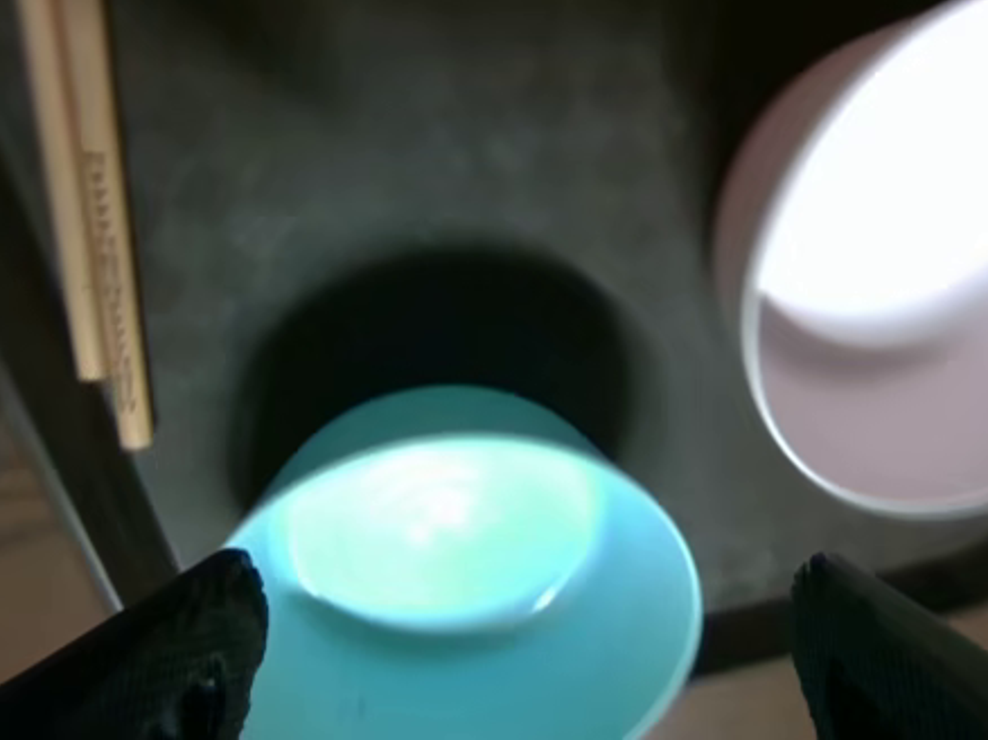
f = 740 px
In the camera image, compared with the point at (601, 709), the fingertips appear higher.
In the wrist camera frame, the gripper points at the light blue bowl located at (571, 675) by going down.
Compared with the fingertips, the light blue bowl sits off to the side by 16 millimeters to the right.
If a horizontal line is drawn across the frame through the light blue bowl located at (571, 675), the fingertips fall above it.
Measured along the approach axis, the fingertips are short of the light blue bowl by 75 millimeters.
